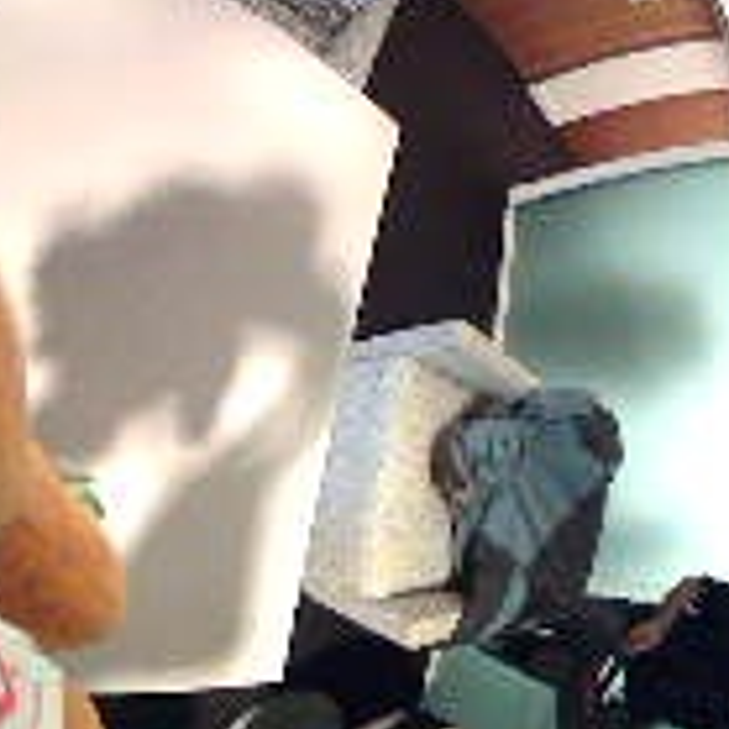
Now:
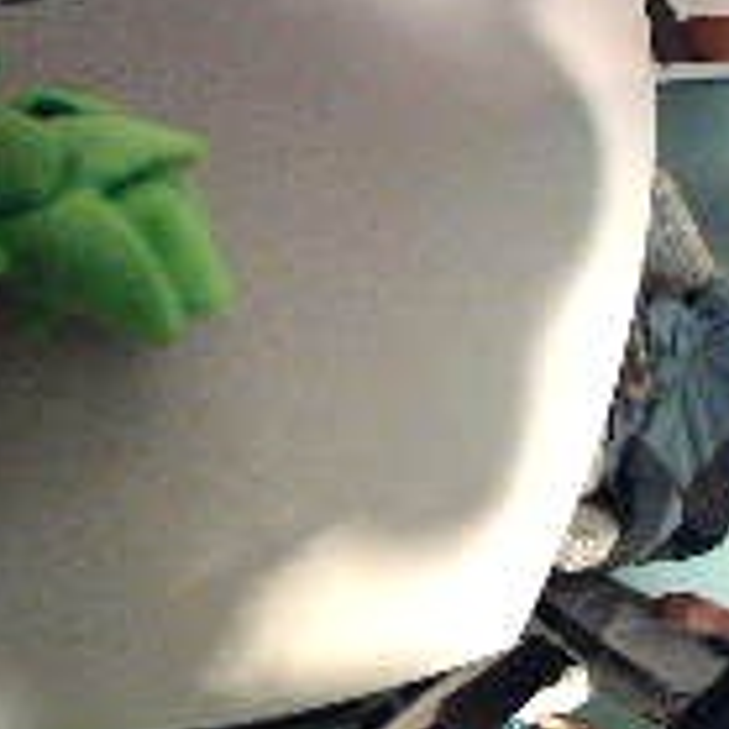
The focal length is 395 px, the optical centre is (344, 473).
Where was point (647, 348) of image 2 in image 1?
[464, 459]
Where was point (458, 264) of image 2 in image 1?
[180, 503]
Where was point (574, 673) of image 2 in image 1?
out of view
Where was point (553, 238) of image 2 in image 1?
[235, 474]
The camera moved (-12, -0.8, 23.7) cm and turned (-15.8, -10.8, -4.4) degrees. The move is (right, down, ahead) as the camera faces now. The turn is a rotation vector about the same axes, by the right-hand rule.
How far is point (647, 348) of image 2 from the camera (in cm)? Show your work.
In image 1: (464, 459)
Lens distortion: too large to triangulate
Depth ≈ 69.0 cm
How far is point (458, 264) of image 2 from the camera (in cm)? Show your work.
In image 1: (180, 503)
Lens distortion: too large to triangulate
Depth ≈ 12.3 cm
